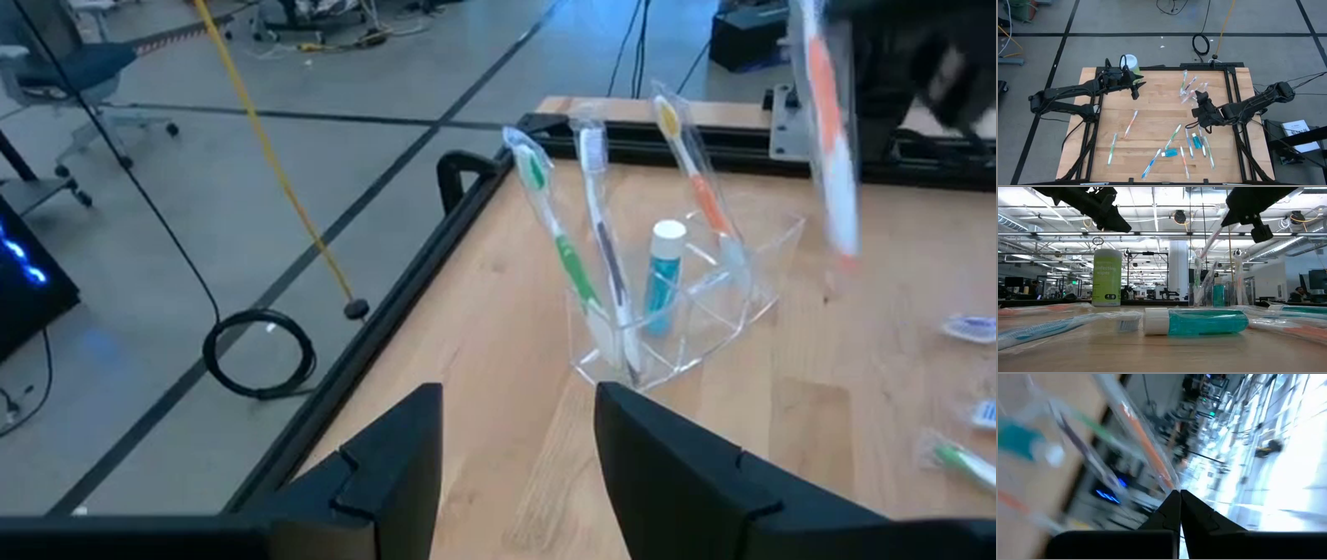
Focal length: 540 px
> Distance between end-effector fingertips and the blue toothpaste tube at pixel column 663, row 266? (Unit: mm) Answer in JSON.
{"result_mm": 311}
